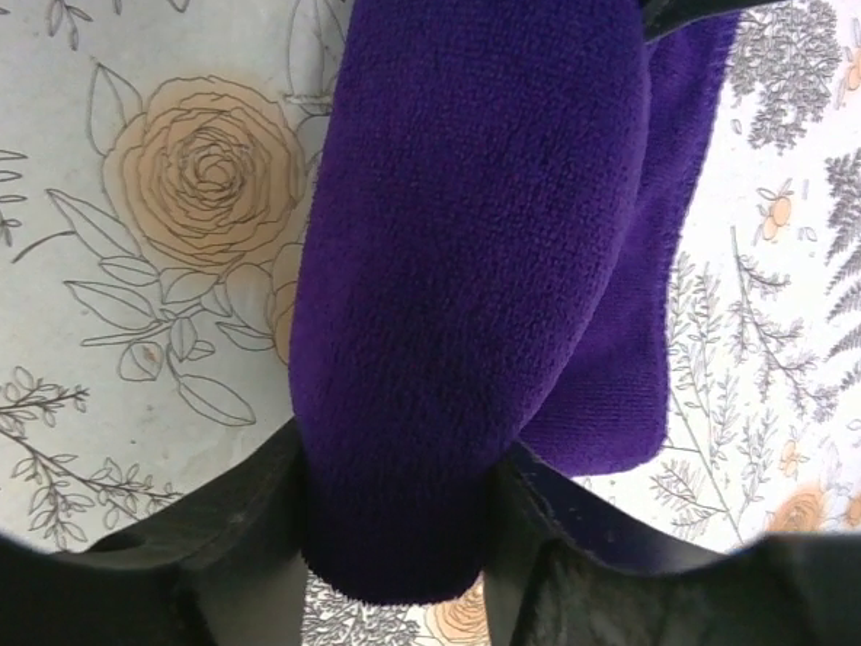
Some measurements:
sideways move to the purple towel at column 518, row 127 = Right 2 cm
